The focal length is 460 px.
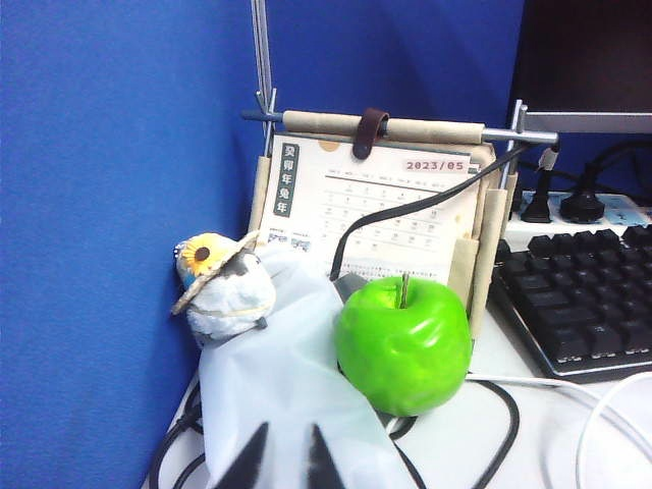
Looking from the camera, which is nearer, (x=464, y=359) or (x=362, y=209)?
(x=464, y=359)

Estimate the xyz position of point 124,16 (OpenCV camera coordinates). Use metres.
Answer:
(-0.108, -0.118, 0.239)

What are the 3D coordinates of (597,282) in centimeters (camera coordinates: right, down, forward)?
(19.9, 2.8, 35.2)

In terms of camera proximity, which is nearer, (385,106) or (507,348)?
(507,348)

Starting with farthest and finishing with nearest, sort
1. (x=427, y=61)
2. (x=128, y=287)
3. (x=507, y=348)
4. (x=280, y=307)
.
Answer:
(x=427, y=61) > (x=507, y=348) > (x=280, y=307) > (x=128, y=287)

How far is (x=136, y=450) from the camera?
0.25 m

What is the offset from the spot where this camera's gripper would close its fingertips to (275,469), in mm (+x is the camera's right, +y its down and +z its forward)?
(-18, 67, 122)

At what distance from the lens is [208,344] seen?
28.9 cm

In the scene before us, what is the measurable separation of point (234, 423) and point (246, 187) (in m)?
0.27

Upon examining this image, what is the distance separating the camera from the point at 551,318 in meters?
0.32

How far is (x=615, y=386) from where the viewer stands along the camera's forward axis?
0.29 meters

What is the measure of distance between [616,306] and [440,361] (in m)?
0.17

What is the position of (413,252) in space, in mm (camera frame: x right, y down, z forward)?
(59, 5, 344)

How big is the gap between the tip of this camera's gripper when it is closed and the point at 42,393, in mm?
139

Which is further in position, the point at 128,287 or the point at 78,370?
the point at 128,287

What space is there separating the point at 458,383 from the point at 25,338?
21.0cm

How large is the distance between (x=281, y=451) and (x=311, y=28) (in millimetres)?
426

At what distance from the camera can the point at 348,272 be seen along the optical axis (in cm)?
36.1

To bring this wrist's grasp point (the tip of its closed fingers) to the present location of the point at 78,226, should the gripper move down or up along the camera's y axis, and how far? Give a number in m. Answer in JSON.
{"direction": "up", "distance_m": 0.046}

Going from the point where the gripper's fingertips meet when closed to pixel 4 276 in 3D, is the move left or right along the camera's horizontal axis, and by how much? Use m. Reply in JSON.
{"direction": "left", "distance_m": 0.108}

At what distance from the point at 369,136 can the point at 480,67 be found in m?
0.22

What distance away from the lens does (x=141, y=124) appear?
0.26 m

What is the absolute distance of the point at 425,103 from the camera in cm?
51.7

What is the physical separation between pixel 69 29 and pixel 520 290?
1.053 ft

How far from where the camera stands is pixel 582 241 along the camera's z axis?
393 millimetres

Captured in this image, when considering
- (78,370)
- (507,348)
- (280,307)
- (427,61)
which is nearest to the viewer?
(78,370)

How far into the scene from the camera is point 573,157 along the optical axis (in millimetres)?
505
